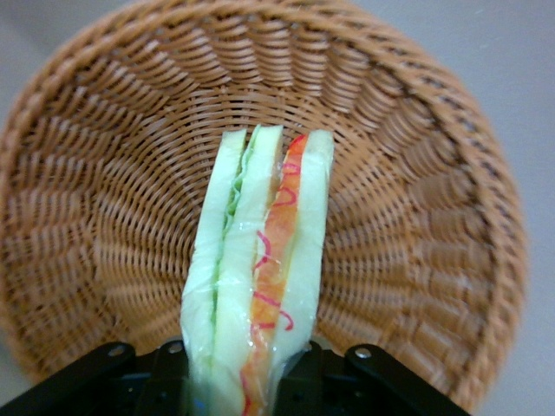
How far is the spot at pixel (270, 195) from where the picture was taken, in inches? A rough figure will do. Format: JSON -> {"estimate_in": 5}
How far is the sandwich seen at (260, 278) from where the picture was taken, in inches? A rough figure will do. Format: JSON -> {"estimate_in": 5}
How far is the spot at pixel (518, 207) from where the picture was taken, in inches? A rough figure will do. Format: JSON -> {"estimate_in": 6}
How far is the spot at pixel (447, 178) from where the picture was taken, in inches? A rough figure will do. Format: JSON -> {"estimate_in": 7}
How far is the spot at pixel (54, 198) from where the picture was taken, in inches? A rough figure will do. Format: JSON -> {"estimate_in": 8}
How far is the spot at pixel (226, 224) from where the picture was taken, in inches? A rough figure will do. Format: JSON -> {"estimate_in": 5}
